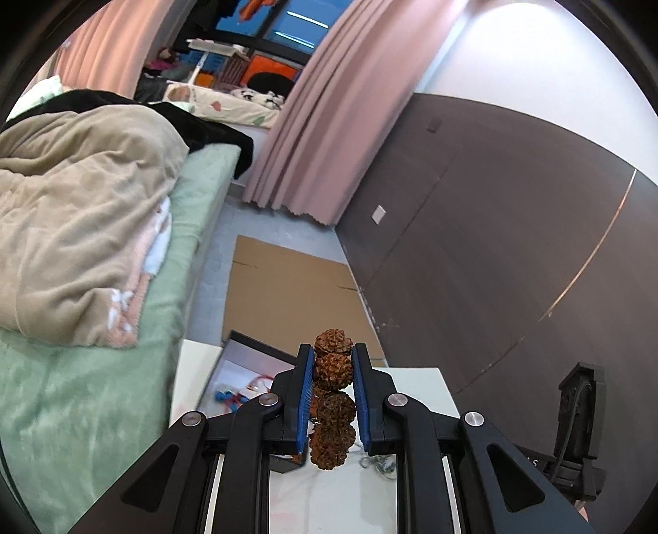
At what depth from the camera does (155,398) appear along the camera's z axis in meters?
0.206

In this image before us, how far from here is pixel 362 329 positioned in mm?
1169

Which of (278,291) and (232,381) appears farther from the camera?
(278,291)

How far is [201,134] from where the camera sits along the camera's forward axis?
787 mm

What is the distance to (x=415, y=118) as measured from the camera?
4.014 feet

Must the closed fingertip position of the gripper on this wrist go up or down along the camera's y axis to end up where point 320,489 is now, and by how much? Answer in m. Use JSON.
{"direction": "down", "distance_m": 0.185}

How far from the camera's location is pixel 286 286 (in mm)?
1151

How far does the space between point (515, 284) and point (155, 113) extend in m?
1.092

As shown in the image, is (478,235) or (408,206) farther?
(408,206)

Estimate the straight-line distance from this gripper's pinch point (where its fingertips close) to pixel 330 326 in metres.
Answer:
0.967

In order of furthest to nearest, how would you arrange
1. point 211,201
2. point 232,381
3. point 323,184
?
1. point 323,184
2. point 211,201
3. point 232,381

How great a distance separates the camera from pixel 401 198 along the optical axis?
4.047ft

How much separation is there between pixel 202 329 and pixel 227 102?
1.318m

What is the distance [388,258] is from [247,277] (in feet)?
2.236

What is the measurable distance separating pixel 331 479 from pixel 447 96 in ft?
5.304

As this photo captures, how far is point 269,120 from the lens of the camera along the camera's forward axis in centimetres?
127.5

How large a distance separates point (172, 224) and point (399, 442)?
0.516 metres

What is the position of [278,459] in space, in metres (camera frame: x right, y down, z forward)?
(-0.045, 0.147, 0.174)

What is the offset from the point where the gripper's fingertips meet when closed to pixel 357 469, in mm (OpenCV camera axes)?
(32, 184, 113)

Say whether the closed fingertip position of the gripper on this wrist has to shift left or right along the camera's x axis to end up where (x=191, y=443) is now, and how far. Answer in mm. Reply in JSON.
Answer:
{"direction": "left", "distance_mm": 39}

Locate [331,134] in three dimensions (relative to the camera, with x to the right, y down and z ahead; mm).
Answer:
(4, -904, 1319)

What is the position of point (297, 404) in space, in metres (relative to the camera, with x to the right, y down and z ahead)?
(-0.011, 0.039, 0.075)

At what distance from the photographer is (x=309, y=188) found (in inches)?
60.82

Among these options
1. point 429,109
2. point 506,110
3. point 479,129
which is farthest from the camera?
point 429,109

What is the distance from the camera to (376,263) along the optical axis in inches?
52.00

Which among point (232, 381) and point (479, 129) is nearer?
point (232, 381)

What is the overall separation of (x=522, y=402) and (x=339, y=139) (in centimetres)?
157.5
